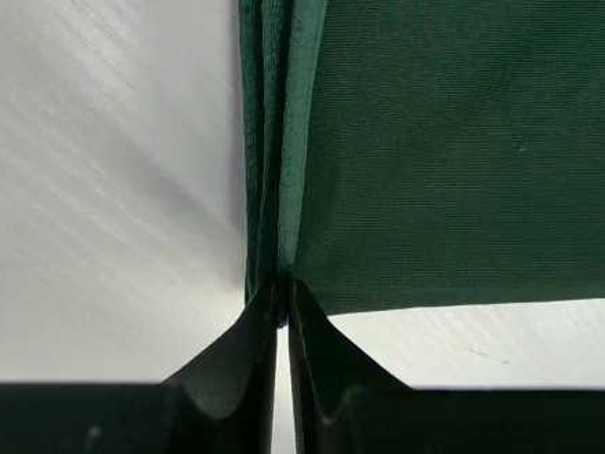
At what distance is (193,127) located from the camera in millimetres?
132

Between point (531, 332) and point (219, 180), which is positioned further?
point (531, 332)

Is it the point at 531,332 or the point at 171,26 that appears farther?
the point at 531,332

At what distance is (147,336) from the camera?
0.584ft

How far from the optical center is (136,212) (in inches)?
5.74

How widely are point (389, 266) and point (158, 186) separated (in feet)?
0.236

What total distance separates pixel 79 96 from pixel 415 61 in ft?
0.260

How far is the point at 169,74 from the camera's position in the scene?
12.3 centimetres

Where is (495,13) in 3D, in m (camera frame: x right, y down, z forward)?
(0.044, -0.049, 0.124)

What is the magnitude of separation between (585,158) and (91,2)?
133mm

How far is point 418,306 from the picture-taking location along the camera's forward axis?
18.0 centimetres

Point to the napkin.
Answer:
[498,99]

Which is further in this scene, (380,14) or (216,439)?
(380,14)

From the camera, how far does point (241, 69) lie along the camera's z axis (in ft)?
0.408

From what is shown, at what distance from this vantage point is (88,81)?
121mm

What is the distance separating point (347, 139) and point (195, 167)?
0.040 meters

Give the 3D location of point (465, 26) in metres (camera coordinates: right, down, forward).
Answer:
(0.038, -0.046, 0.125)

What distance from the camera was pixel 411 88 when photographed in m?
0.132
